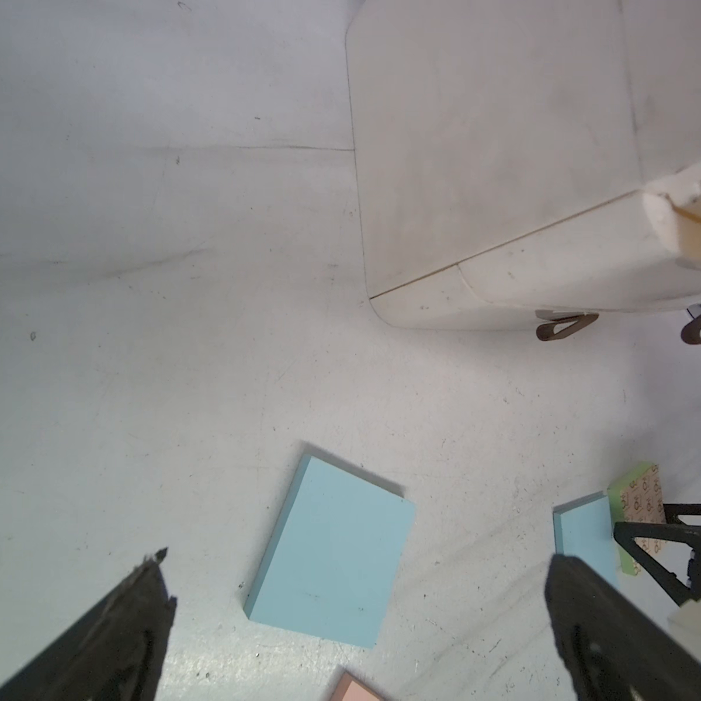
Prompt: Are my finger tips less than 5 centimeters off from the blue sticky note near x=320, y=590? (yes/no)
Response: No.

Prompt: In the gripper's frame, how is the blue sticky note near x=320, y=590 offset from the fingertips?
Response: Left 1.5 centimeters, down 11.0 centimeters, forward 6.9 centimeters.

